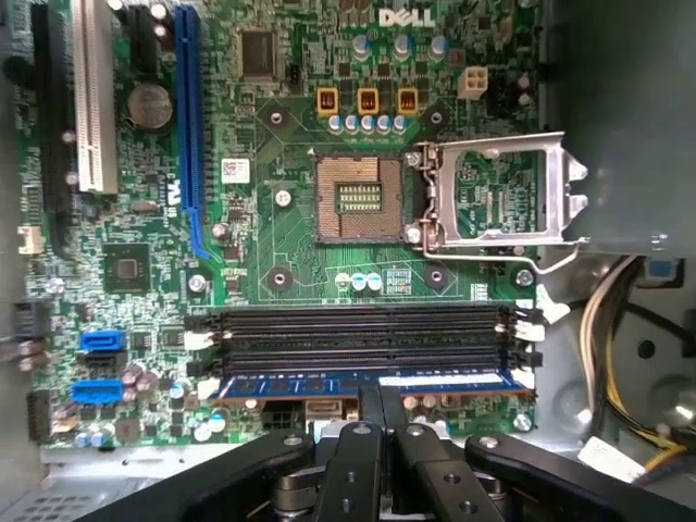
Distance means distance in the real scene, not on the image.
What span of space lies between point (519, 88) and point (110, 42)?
189 mm

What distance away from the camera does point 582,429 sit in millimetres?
227

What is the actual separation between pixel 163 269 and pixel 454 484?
166 mm

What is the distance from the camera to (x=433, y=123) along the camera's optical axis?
20.3 cm

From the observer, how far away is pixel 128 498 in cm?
8.0

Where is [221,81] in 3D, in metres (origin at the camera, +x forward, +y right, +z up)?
(0.199, -0.059, 0.086)

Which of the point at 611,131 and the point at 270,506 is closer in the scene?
the point at 270,506

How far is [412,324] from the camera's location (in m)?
0.20

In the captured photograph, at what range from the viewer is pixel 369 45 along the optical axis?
19.6 centimetres

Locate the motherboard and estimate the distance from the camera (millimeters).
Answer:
(283, 234), 204 millimeters

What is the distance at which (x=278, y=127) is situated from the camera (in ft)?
0.66

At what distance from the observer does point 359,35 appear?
0.19 meters

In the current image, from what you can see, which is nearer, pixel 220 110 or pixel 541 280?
pixel 220 110

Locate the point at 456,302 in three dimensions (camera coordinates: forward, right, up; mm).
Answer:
(208, 52, -18)

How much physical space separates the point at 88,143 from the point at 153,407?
125 millimetres

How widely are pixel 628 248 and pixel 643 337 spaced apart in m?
0.10

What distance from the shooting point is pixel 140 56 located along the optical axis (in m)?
0.19

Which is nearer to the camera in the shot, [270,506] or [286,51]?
[270,506]

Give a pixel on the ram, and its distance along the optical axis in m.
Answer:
(339, 385), 0.191 m
